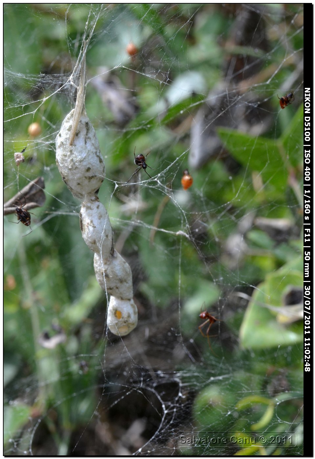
Input: How far away does the green leaf seen at (x=268, y=319) sit from the point where this was shot? (Unit: centimetres) Just the number.
Output: 11.8
Input: What's the distance to the dark spider seen at (x=23, y=215) from the camera position? (Unit: centimetres) Just the number.
Output: 9.7
